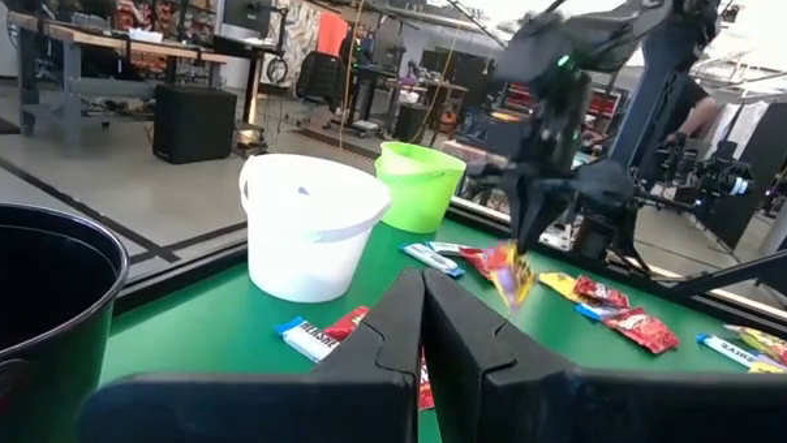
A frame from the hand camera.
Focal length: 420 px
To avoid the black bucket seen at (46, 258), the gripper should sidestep right.
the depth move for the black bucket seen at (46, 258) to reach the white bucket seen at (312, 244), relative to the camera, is farther
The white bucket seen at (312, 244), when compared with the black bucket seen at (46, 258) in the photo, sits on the right.
